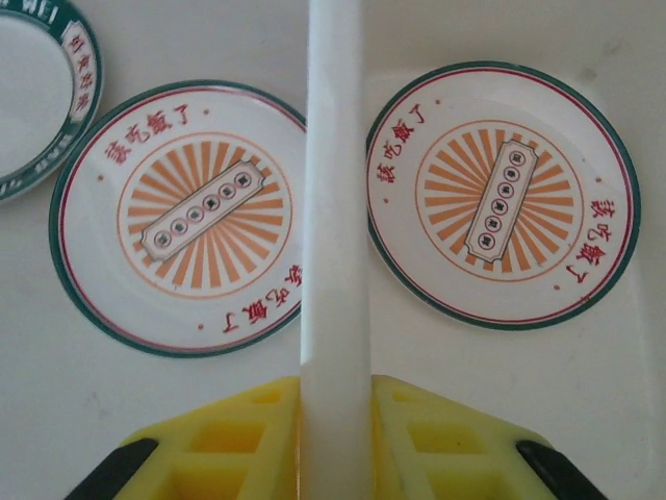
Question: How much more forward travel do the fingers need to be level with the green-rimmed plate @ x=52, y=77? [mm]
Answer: Around 240 millimeters to go.

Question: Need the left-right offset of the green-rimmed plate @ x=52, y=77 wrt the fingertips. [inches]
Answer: 7.9 inches to the left, approximately.

